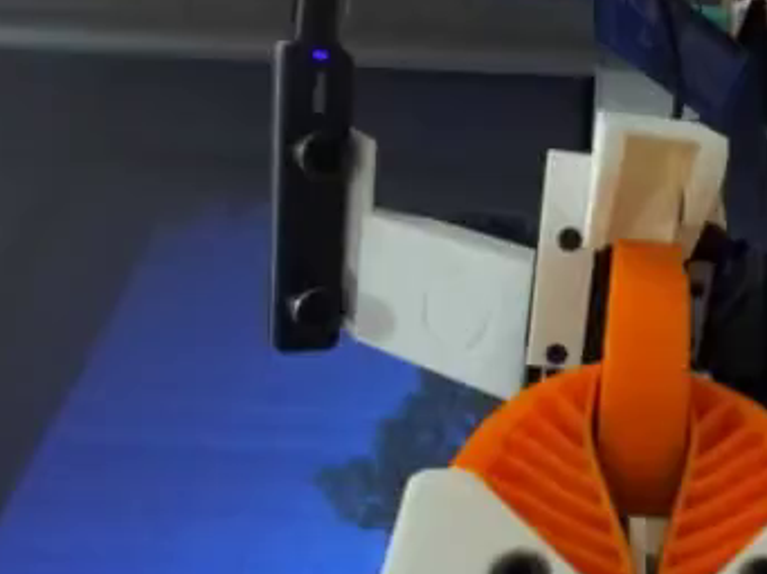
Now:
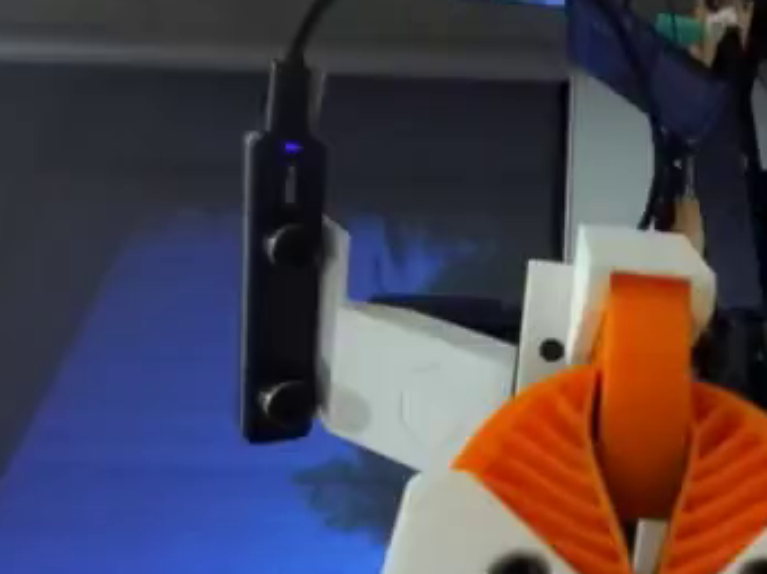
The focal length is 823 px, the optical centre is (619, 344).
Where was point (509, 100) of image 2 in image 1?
[535, 95]
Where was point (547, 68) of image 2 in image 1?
[573, 64]
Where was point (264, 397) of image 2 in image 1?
[293, 303]
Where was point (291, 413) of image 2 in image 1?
[319, 319]
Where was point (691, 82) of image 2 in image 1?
[716, 53]
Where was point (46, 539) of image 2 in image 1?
[72, 516]
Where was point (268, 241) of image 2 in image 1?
[297, 149]
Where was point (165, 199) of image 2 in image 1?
[195, 187]
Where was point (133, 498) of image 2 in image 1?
[158, 479]
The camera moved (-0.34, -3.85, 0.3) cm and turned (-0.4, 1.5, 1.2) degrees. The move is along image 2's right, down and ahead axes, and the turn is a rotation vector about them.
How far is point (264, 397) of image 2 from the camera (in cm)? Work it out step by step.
Same point in image 1: (293, 303)
Lens distortion: small
With the camera's turn undone = (293, 303) rotated by (0.4, -1.5, -1.2) degrees = (267, 304)
Disparity in y = 304 - 397 = -93 px
Pixels from centre = 304 - 344 = -40 px
Depth = (focal length · move down - pixels from centre · move ahead) / disparity = (823 · (-3.85) - (-40) · 0.3) / (-93) = (-3168.55 - (-12)) / (-93) = -3156.55 / (-93) = 33.9 cm
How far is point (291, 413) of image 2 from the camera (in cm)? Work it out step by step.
Same point in image 1: (319, 319)
Lens distortion: small
With the camera's turn undone = (319, 319) rotated by (0.4, -1.5, -1.2) degrees = (294, 320)
Disparity in y = 320 - 413 = -93 px
Pixels from centre = 320 - 344 = -24 px
Depth = (focal length · move down - pixels from centre · move ahead) / disparity = (823 · (-3.85) - (-24) · 0.3) / (-93) = (-3168.55 - (-7.2)) / (-93) = -3161.35 / (-93) = 34.0 cm
